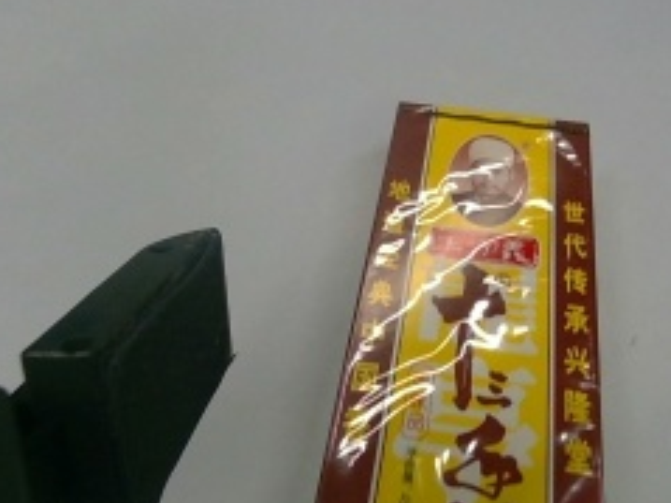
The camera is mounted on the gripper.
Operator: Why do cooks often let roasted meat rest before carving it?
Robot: So it keeps more juice
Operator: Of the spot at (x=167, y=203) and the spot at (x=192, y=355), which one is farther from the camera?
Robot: the spot at (x=167, y=203)
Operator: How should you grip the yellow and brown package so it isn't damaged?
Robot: Gently, without crushing it
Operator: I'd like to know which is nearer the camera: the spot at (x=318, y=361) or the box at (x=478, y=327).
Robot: the box at (x=478, y=327)
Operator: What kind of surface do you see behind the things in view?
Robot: It is a plain, light grey surface.
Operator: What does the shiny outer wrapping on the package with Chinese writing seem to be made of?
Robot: It seems to be clear plastic film.
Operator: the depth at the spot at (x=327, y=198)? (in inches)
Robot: 7.8 inches
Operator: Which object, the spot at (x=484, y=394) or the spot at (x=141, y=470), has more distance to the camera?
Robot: the spot at (x=484, y=394)
